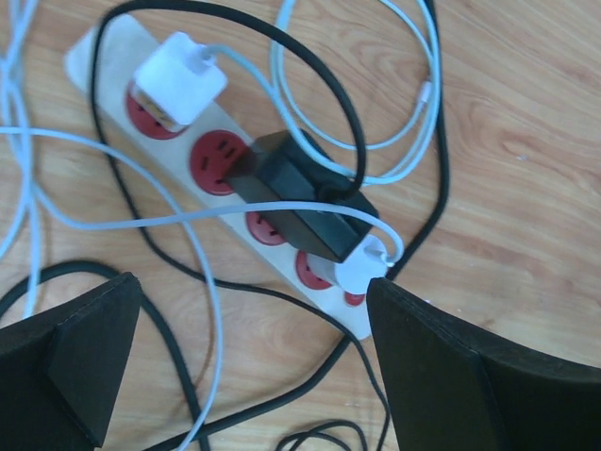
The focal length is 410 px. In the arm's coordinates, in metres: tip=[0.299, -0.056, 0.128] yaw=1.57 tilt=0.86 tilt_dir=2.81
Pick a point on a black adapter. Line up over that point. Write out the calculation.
Black adapter: at (275, 175)
Where the gripper would land: (195, 246)
Offset right in the picture ~ 0.018 m
Offset up in the picture ~ 0.039 m
Picture right, in the arm's axes = (cos(yaw), sin(yaw)) = (cos(1.57), sin(1.57)) = (0.001, 1.000)
Picture up, in the arm's axes = (-sin(yaw), cos(yaw)) = (-1.000, 0.001)
Move = offset right * picture right + offset up * picture up = 0.018 * (0.001, 1.000) + 0.039 * (-1.000, 0.001) = (-0.039, 0.018) m
Target = tip + move = (0.299, -0.056) + (-0.039, 0.018) = (0.260, -0.038) m
Distance to move = sqrt((-0.039)**2 + 0.018**2) = 0.043 m
Lined up before the move (within 0.02 m)? 0.043 >= 0.02, so no
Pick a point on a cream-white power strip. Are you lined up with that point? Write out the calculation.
Cream-white power strip: at (127, 41)
Where the gripper would land: (195, 246)
Offset right in the picture ~ -0.040 m
Offset up in the picture ~ 0.109 m
Picture right, in the arm's axes = (cos(yaw), sin(yaw)) = (cos(1.57), sin(1.57)) = (0.001, 1.000)
Picture up, in the arm's axes = (-sin(yaw), cos(yaw)) = (-1.000, 0.001)
Move = offset right * picture right + offset up * picture up = -0.040 * (0.001, 1.000) + 0.109 * (-1.000, 0.001) = (-0.109, -0.040) m
Target = tip + move = (0.299, -0.056) + (-0.109, -0.040) = (0.190, -0.096) m
Distance to move = sqrt((-0.109)**2 + (-0.040)**2) = 0.116 m
Lined up (within 0.02 m)? 0.116 >= 0.02, so no
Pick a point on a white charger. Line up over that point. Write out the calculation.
White charger: at (177, 78)
Where the gripper would land: (195, 246)
Offset right in the picture ~ -0.020 m
Offset up in the picture ~ 0.083 m
Picture right, in the arm's axes = (cos(yaw), sin(yaw)) = (cos(1.57), sin(1.57)) = (0.001, 1.000)
Picture up, in the arm's axes = (-sin(yaw), cos(yaw)) = (-1.000, 0.001)
Move = offset right * picture right + offset up * picture up = -0.020 * (0.001, 1.000) + 0.083 * (-1.000, 0.001) = (-0.083, -0.020) m
Target = tip + move = (0.299, -0.056) + (-0.083, -0.020) = (0.216, -0.076) m
Distance to move = sqrt((-0.083)**2 + (-0.020)**2) = 0.085 m
Lined up before the move (within 0.02 m)? 0.085 >= 0.02, so no
